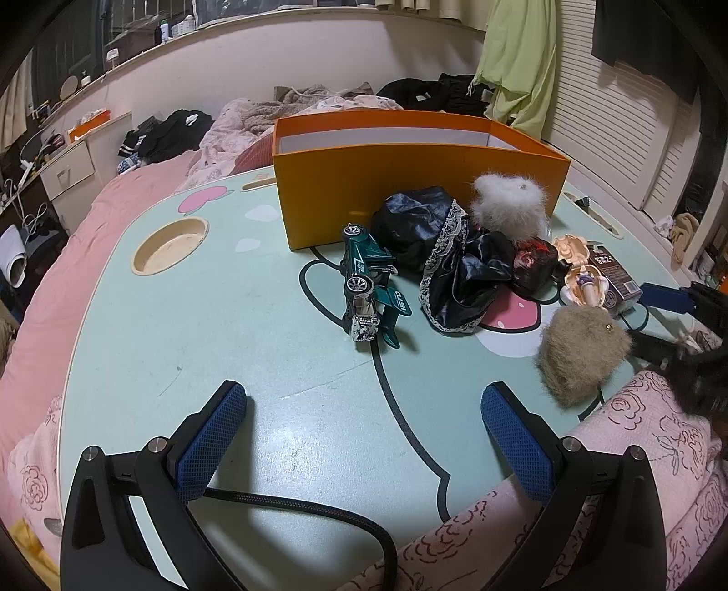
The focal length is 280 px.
Query: Would you say the spot at pixel 515,89 or the spot at pixel 420,457 is farther from the camera?
Result: the spot at pixel 515,89
Query: Where in the image can you see the green toy car? If something is missing from the image, reply "skip".
Result: 364,282
Query: What depth does the camera see the orange box seen at 356,178 at, in centimeters? Round it. Write numbers in words. If something is missing from the image, reply "skip".
Result: fifteen centimetres
